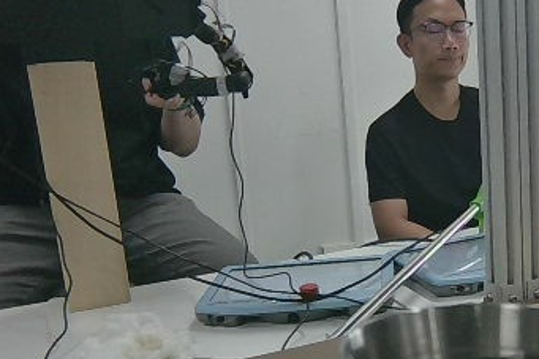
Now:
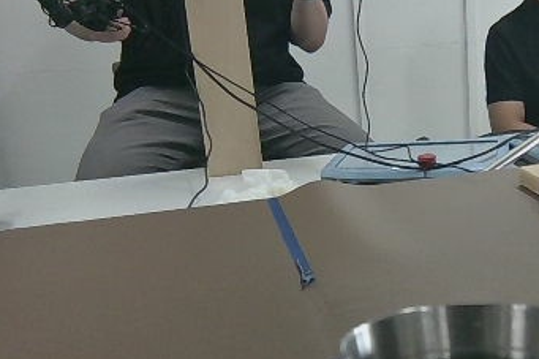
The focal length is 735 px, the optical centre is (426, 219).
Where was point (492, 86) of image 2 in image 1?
[374, 183]
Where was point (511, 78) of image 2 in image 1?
[393, 176]
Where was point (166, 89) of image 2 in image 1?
[20, 208]
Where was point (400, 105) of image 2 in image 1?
[280, 195]
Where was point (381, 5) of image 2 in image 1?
[257, 97]
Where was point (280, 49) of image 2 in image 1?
[149, 157]
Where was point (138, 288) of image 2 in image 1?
out of view
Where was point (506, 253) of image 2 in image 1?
out of view
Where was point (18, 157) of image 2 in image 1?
out of view
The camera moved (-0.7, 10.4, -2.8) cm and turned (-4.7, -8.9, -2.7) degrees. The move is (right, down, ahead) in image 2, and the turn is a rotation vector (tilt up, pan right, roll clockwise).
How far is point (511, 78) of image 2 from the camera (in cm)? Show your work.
In image 1: (393, 176)
Lens distortion: small
With the camera's turn undone = (393, 176) rotated by (4.7, 8.9, 2.7) degrees = (511, 116)
Shift in y = 116 - 78 = 38 px
Pixels from centre = 116 - 219 = -103 px
Depth = (focal length * move down - pixels from centre * move ahead) / shift = (735 * 10.4 - (-103) * (-2.8)) / 38 = (7644 - 288.4) / 38 = 7355.6 / 38 = 193.6 cm
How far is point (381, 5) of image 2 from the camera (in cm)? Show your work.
In image 1: (257, 97)
Lens distortion: small
With the camera's turn undone = (257, 97) rotated by (4.7, 8.9, 2.7) degrees = (379, 32)
Shift in y = 32 - 5 = 27 px
Pixels from centre = 32 - 219 = -187 px
Depth = (focal length * move down - pixels from centre * move ahead) / shift = (735 * 10.4 - (-187) * (-2.8)) / 27 = (7644 - 523.6) / 27 = 7120.4 / 27 = 263.7 cm
